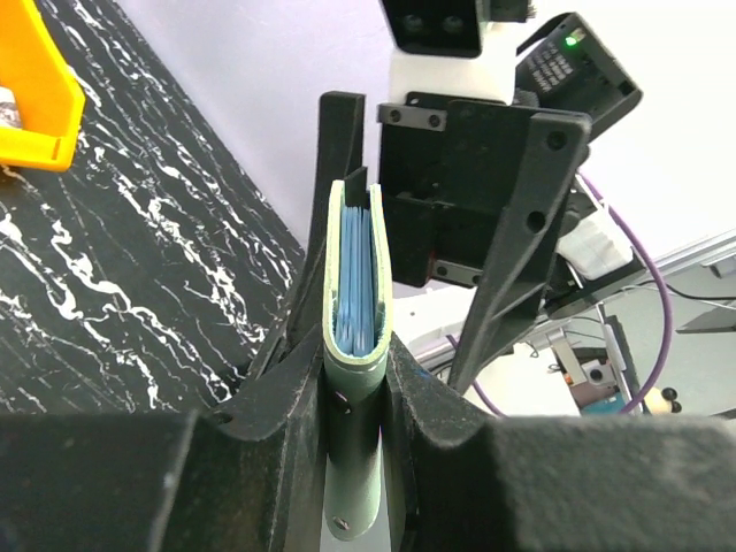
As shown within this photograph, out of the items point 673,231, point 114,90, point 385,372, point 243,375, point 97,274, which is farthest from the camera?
point 673,231

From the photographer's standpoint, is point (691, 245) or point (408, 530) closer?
point (408, 530)

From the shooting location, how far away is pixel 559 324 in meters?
0.825

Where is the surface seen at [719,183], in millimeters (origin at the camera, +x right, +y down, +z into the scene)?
(557, -149, 689)

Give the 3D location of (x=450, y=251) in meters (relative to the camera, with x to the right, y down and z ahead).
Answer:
(0.048, -0.015, 0.239)

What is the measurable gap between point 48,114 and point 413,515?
18.05 inches

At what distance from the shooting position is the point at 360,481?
122mm

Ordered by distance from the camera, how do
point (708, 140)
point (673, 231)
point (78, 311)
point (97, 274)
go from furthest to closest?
point (673, 231), point (708, 140), point (97, 274), point (78, 311)

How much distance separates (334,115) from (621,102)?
159 mm

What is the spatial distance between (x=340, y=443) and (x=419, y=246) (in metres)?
0.141

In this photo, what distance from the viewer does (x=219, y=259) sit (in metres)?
0.581

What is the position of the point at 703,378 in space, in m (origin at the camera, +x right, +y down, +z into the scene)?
(2.031, 0.586, 2.628)

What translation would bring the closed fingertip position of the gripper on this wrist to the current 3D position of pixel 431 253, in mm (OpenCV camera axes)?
(40, -32, 89)

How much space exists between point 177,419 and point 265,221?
0.724 metres

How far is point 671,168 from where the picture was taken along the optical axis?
2.257 ft

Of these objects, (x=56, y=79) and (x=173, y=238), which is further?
(x=173, y=238)

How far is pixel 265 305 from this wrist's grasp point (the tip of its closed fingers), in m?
0.492

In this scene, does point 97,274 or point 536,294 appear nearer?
point 536,294

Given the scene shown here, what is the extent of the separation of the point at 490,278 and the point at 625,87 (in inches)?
5.77

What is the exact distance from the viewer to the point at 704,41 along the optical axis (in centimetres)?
60.4

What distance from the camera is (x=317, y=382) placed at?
0.095 meters

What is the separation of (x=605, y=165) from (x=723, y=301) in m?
0.255

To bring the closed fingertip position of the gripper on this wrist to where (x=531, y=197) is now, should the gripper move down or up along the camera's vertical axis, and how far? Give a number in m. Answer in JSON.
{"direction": "up", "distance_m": 0.051}

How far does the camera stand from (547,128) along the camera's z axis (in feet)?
0.579

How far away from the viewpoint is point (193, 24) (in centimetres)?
68.2

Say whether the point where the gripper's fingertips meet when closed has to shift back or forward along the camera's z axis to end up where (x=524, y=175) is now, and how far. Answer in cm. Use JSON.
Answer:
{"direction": "forward", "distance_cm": 3.3}

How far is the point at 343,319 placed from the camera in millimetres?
105
